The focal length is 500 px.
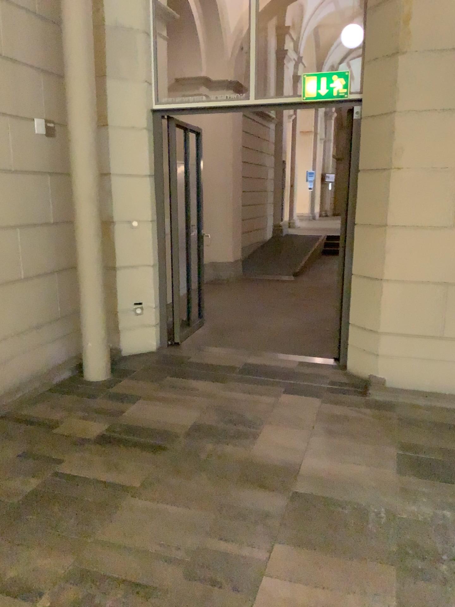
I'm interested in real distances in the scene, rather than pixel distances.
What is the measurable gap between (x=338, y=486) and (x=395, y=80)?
269cm

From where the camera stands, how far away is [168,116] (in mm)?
4496

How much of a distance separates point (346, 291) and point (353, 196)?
2.62 feet

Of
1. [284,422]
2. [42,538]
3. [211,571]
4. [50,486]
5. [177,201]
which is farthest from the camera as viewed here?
[177,201]

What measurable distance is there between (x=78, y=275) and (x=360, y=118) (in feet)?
8.40

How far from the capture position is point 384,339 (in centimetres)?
387

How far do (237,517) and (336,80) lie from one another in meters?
3.32

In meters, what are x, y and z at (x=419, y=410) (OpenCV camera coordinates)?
(1.32, 0.75, 3.48)

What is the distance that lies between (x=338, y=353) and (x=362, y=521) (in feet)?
7.08

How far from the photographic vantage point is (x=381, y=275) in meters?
3.78

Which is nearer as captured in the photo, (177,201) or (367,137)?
(367,137)

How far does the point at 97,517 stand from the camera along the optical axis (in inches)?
92.0

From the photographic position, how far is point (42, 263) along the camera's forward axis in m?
4.02

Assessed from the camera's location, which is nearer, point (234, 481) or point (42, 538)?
point (42, 538)

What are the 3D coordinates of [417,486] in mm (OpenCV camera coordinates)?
(963, 941, 2576)

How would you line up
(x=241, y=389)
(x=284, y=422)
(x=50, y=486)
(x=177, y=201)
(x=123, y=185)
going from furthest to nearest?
(x=177, y=201)
(x=123, y=185)
(x=241, y=389)
(x=284, y=422)
(x=50, y=486)

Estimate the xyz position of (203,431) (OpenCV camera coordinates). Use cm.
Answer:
(-16, 82, 319)

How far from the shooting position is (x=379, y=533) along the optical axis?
2225mm

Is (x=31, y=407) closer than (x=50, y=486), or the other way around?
(x=50, y=486)

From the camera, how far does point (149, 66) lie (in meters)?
4.32

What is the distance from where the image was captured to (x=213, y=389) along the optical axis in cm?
388

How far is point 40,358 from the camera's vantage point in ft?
13.3

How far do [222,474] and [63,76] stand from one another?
10.9ft
